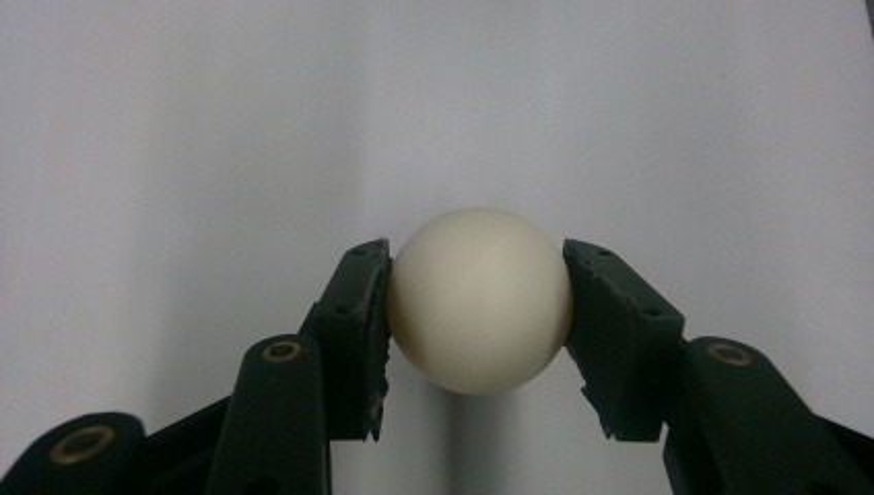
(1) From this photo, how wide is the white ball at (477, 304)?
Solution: Looks like 3.4 cm.
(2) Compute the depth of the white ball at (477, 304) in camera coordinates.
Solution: Somewhere near 7.6 cm.
